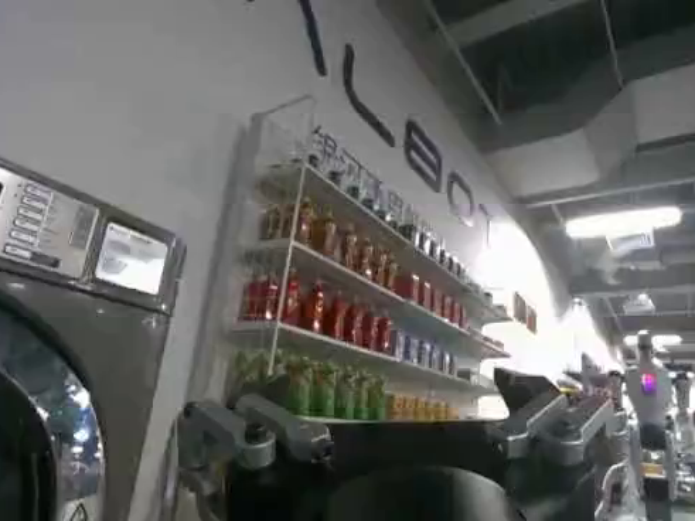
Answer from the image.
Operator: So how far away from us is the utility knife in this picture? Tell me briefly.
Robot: There isn't a utility knife in this view.
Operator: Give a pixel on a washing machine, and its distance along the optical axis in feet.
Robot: (13,326), 1.9 feet
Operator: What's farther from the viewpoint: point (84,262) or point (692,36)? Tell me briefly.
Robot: Of point (84,262) and point (692,36), the camera is farther from point (692,36).
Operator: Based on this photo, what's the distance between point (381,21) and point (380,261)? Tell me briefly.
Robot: A straight line from point (381,21) to point (380,261) would be 6.2 feet long.
